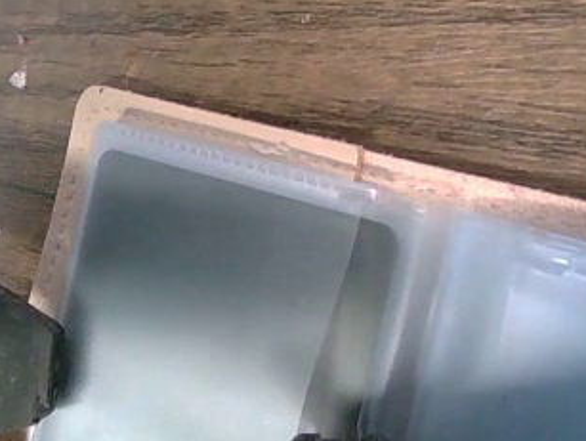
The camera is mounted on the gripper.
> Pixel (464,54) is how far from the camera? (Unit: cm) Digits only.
9.6
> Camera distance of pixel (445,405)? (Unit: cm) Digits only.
9.0
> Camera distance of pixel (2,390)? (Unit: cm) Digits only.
11.8
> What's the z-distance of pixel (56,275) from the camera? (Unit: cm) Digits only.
13.2
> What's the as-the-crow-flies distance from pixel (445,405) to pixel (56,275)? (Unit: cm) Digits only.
7.4
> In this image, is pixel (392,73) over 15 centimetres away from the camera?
no
